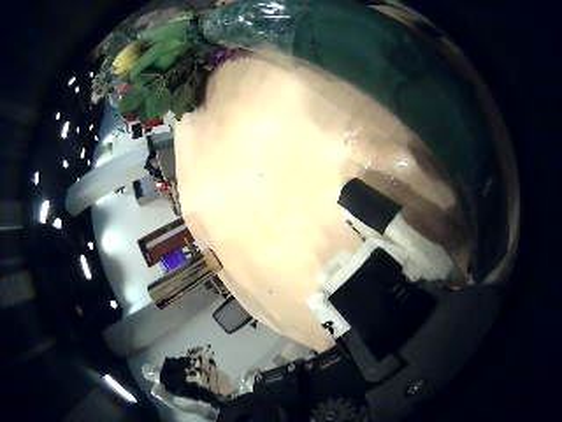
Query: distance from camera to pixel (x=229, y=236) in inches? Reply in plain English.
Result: Somewhere near 10.1 in.
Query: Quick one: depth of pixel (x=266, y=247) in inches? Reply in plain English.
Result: Roughly 6.9 in from the viewpoint.
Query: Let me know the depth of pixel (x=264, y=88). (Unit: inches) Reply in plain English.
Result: 3.3 in, roughly.
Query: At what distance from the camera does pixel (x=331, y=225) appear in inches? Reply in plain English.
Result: 3.9 in, roughly.
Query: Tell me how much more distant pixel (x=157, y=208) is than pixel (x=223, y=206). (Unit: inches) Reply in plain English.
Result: By about 119.0 in.
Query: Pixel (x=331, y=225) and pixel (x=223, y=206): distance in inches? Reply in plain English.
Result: My estimate is 6.9 in.
